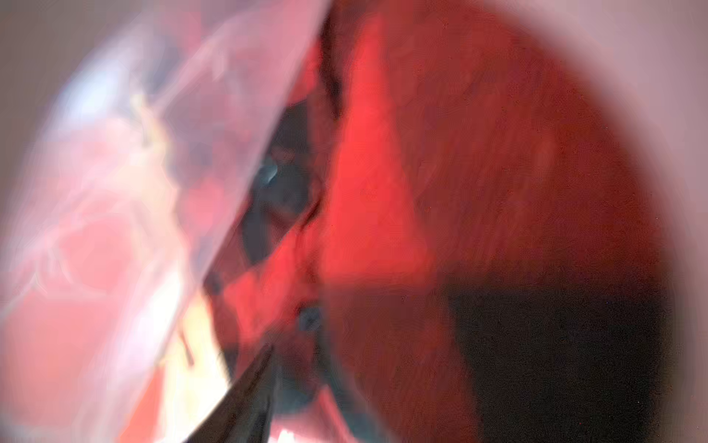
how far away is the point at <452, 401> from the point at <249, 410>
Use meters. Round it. Roughly 0.06 m.
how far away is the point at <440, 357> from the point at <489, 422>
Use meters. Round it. Roughly 0.02 m.
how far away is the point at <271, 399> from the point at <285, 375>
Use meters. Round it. Roughly 0.04 m.
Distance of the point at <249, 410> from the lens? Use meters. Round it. Roughly 0.07 m.
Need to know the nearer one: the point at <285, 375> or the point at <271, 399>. The point at <271, 399>.
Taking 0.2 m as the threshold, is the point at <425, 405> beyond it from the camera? No.
